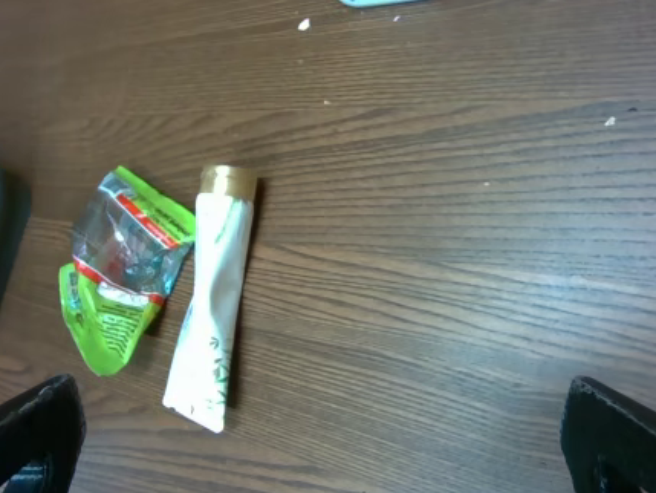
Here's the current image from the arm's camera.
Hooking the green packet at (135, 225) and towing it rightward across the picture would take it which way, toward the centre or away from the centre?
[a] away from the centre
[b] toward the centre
[b]
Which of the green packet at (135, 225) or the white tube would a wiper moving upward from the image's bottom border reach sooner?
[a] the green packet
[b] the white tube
[b]
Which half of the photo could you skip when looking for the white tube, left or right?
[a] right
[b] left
[a]
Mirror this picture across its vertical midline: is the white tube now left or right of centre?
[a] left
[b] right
[b]
